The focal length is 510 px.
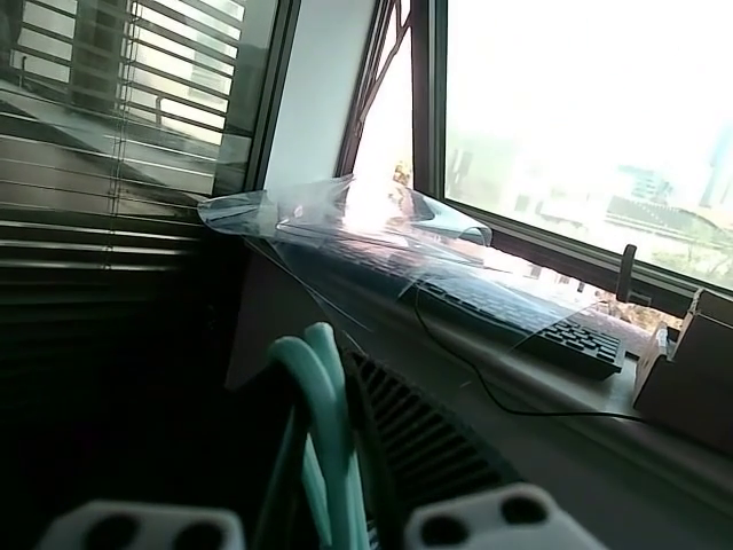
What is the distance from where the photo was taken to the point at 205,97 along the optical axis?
743mm

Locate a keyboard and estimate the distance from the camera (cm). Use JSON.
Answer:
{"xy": [515, 308], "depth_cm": 58.1}

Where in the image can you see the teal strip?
(322, 437)

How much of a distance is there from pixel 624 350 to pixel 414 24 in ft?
2.373

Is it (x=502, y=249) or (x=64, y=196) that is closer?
(x=64, y=196)

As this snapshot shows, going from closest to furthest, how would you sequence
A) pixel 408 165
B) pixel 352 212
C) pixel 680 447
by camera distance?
pixel 680 447 < pixel 352 212 < pixel 408 165

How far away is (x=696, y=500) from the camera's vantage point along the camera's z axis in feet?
1.288

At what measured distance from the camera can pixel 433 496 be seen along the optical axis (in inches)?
3.32

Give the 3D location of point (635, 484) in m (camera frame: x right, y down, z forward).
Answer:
(0.208, 0.171, 0.423)

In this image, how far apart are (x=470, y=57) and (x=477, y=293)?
621mm

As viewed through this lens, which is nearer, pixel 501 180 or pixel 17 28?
pixel 17 28

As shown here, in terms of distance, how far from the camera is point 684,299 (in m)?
0.869

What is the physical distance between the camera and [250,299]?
815mm

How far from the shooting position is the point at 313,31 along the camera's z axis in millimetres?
837

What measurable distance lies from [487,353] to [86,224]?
52.9 centimetres

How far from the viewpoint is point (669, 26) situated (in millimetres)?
772

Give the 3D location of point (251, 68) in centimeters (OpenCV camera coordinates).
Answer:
(-19.5, -31.3, 78.4)

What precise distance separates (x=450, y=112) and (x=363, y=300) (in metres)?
0.660

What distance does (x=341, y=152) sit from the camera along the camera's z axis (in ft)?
3.199
